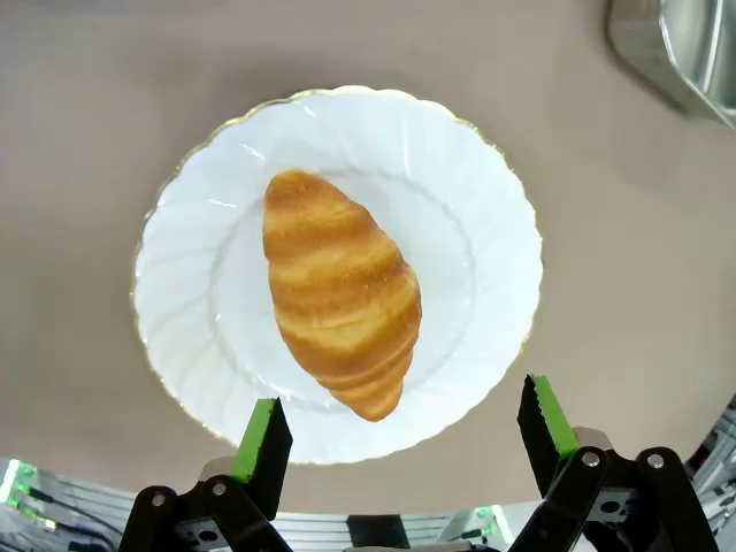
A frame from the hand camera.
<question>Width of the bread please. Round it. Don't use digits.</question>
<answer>seven centimetres</answer>
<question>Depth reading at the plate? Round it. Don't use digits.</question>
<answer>twenty-one centimetres</answer>
